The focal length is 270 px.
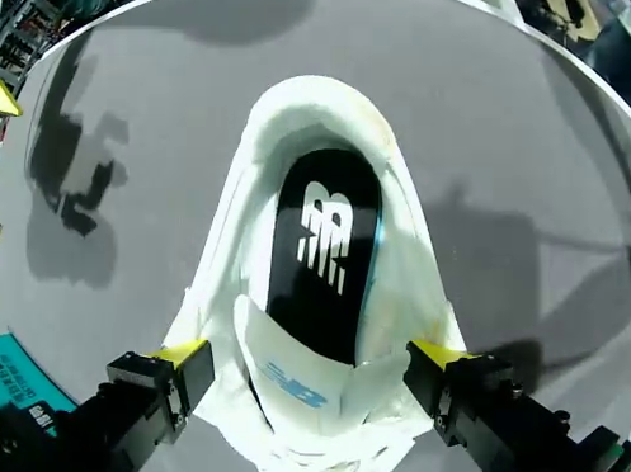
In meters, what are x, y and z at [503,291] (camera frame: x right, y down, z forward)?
(0.153, 0.044, 0.177)

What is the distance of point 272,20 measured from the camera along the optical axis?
0.207 meters

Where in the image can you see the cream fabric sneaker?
[318, 117]

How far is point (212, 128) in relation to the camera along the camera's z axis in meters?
0.204

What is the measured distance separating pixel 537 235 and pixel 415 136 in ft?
0.458

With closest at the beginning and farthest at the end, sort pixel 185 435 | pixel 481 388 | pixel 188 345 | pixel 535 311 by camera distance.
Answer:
pixel 481 388
pixel 188 345
pixel 535 311
pixel 185 435

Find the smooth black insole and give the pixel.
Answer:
(323, 249)

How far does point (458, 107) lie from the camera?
0.615 feet

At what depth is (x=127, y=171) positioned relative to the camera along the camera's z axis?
210 mm

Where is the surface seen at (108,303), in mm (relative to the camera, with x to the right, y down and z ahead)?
(-209, 66, 206)

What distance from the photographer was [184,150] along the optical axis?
20.5 cm

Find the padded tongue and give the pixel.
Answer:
(291, 382)

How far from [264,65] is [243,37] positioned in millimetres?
54

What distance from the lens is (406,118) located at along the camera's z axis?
191mm

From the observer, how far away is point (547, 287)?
172mm

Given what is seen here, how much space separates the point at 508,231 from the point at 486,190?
38 mm

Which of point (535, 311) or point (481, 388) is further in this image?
point (535, 311)

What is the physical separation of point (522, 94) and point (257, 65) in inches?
10.30

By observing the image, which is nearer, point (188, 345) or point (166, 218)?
point (188, 345)

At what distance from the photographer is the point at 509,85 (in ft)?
0.603
